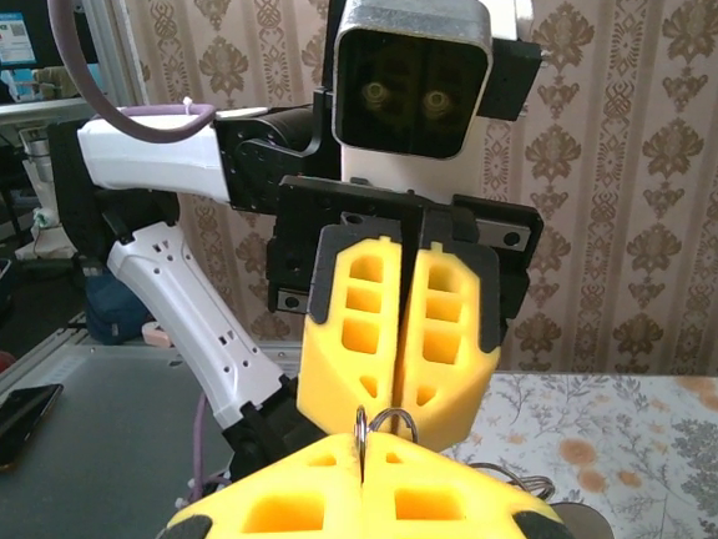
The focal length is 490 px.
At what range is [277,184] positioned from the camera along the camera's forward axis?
0.899ft

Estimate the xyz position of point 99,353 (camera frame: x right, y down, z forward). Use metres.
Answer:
(-0.445, 0.144, 0.823)

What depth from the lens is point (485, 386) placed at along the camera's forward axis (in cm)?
13.3

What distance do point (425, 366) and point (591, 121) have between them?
1.923ft

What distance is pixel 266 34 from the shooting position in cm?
62.0

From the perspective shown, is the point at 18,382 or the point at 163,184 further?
the point at 18,382

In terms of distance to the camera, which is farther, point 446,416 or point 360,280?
point 360,280

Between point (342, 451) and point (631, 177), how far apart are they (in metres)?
0.665

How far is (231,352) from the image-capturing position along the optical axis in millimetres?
435

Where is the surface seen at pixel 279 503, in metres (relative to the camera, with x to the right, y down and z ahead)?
(-0.012, 0.035, 0.072)

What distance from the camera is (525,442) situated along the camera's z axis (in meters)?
0.567

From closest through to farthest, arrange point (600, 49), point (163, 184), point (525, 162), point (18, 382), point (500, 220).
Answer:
point (500, 220)
point (163, 184)
point (600, 49)
point (525, 162)
point (18, 382)

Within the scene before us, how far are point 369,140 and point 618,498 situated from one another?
503 millimetres

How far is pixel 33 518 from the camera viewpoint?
525 millimetres

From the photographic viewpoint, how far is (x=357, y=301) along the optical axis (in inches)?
5.62

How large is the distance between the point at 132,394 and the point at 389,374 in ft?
2.282

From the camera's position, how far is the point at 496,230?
18.5cm

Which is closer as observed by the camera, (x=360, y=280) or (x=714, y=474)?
(x=360, y=280)

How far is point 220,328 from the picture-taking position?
17.26 inches

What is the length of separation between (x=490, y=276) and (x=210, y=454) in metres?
0.545

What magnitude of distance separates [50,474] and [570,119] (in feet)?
2.538

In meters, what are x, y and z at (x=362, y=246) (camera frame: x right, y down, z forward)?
(0.001, -0.007, 0.153)

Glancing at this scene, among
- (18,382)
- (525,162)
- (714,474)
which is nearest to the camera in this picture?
(714,474)
